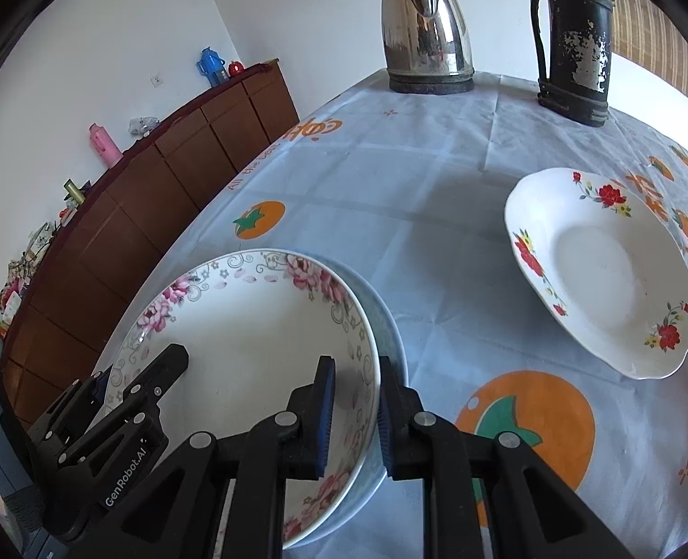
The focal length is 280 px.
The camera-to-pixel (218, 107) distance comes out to 151.3 centimeters.
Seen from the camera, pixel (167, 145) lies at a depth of 132.9 centimeters.
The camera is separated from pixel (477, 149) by 25.0 centimeters.
